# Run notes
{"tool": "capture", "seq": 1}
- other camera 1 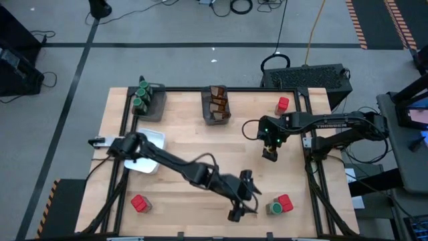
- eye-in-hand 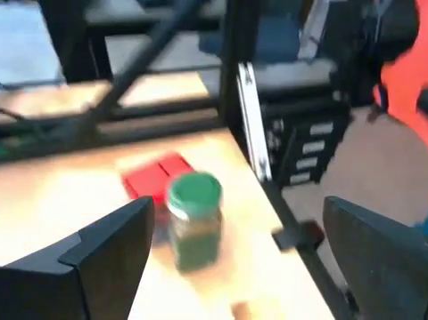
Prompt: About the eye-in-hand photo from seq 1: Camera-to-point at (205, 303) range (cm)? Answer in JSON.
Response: {"result_cm": 27.1}

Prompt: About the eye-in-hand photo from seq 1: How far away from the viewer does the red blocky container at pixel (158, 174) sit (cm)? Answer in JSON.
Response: {"result_cm": 27.5}

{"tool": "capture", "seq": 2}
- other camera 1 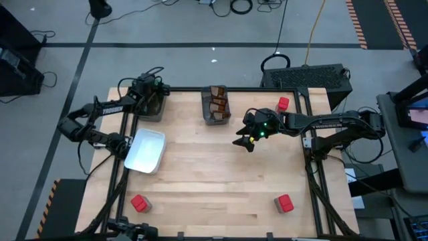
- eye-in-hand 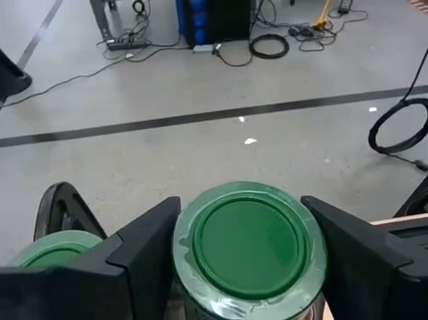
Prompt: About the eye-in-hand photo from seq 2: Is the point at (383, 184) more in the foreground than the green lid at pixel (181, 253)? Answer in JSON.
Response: {"result": false}

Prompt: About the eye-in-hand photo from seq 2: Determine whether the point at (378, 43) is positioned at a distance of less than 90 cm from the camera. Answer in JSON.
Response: {"result": false}

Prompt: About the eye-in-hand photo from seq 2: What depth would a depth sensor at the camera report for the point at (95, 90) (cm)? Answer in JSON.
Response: {"result_cm": 180.5}

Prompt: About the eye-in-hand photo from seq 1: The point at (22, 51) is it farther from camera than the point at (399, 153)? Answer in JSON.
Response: {"result": true}

